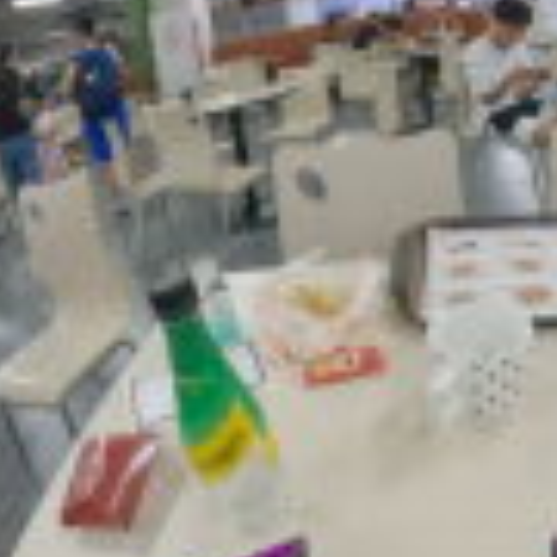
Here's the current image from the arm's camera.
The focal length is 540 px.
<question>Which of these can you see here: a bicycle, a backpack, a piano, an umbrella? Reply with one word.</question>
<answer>Backpack</answer>
<question>Which one is closer up, the spot at pixel [485, 479] or the spot at pixel [188, 170]?</question>
<answer>spot at pixel [485, 479]</answer>
<question>From the camera, how far is the spot at pixel [547, 448]? Give it in meters. Leave out the unit.</question>
<answer>0.392</answer>
<question>Quick one: depth of the green bottle located at [213, 374]? Give it in meters. Leave out the unit.</question>
<answer>0.343</answer>
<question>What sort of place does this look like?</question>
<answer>A food court or cafeteria</answer>
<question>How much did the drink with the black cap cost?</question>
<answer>I can't tell what the drink cost from the photo.</answer>
<question>how far the green bottle located at [213, 374] from the spot at pixel [207, 176]
Give it in meters. Leave out the unit.</question>
<answer>2.192</answer>
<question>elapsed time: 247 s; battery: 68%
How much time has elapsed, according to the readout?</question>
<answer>The elapsed time is 247 s.</answer>
